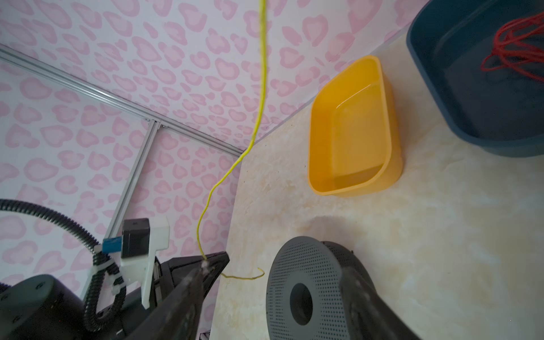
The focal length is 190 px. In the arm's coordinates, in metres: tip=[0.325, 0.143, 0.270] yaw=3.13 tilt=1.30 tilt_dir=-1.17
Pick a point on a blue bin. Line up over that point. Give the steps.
Blue bin: at (490, 104)
Going straight down, the gripper lands at: (458, 296)
Error right in the picture ≈ 0.122 m
Error up in the picture ≈ 0.187 m
Picture right, in the arm's axes = (cos(yaw), sin(yaw)) = (cos(3.13), sin(3.13)) = (-1.000, 0.012)
Picture up, in the arm's axes = (-sin(yaw), cos(yaw)) = (-0.012, -1.000)
Move = error right · picture right + error up · picture up = 0.122 · (-1.000, 0.012) + 0.187 · (-0.012, -1.000) = (-0.124, -0.186) m
Goal = tip + move = (0.325, 0.143) + (-0.124, -0.186) = (0.201, -0.043) m
Distance to move = √((-0.124)² + (-0.186)²) = 0.224 m
Lined up before the move (within 0.02 m)? 0.224 ≥ 0.02, so no
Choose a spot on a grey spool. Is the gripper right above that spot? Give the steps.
Grey spool: at (305, 306)
Going straight down, the gripper lands at: (458, 296)
Error right in the picture ≈ -0.221 m
Error up in the picture ≈ -0.003 m
Picture right, in the arm's axes = (cos(yaw), sin(yaw)) = (cos(3.13), sin(3.13)) = (-1.000, 0.012)
Picture up, in the arm's axes = (-sin(yaw), cos(yaw)) = (-0.012, -1.000)
Move = error right · picture right + error up · picture up = -0.221 · (-1.000, 0.012) + (-0.003) · (-0.012, -1.000) = (0.221, 0.000) m
Goal = tip + move = (0.325, 0.143) + (0.221, 0.000) = (0.546, 0.143) m
Distance to move = √(0.221² + 0.000²) = 0.221 m
Lined up (within 0.02 m)? 0.221 ≥ 0.02, so no
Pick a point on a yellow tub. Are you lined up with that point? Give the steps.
Yellow tub: at (354, 158)
Going straight down, the gripper lands at: (458, 296)
Error right in the picture ≈ -0.063 m
Error up in the picture ≈ 0.226 m
Picture right, in the arm's axes = (cos(yaw), sin(yaw)) = (cos(3.13), sin(3.13)) = (-1.000, 0.012)
Picture up, in the arm's axes = (-sin(yaw), cos(yaw)) = (-0.012, -1.000)
Move = error right · picture right + error up · picture up = -0.063 · (-1.000, 0.012) + 0.226 · (-0.012, -1.000) = (0.060, -0.227) m
Goal = tip + move = (0.325, 0.143) + (0.060, -0.227) = (0.385, -0.084) m
Distance to move = √(0.060² + (-0.227)²) = 0.235 m
Lined up (within 0.02 m)? 0.235 ≥ 0.02, so no
